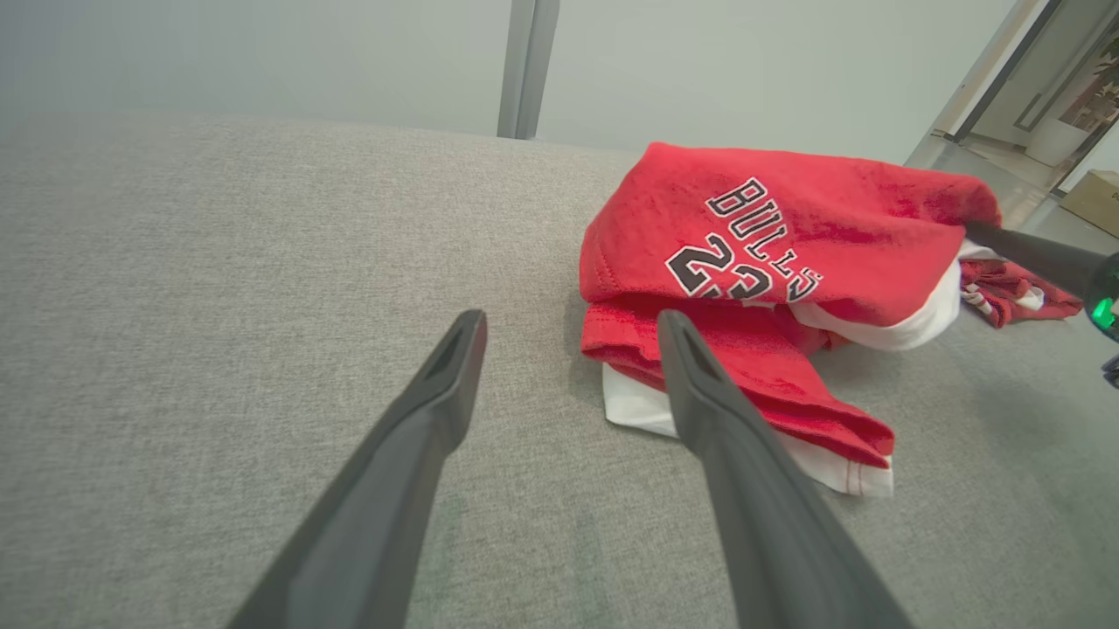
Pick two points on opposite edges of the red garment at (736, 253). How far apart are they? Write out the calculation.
Actual size ≈ 15.2 cm
Opposite edges: (606, 205), (914, 320)
Size in the image = sqrt((914 - 606)^2 + (320 - 205)^2) = 329 px
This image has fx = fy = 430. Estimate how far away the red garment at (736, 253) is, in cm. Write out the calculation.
Depth = focal length * actual size / size in the image = 430 * 15.2 / 329 = 19.9 cm
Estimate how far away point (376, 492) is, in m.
0.064
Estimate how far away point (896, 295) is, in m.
0.191
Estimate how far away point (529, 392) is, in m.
0.181
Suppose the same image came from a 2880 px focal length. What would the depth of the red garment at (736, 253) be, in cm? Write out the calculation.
Depth = focal length * actual size / size in the image = 2880 * 15.2 / 329 = 133.1 cm
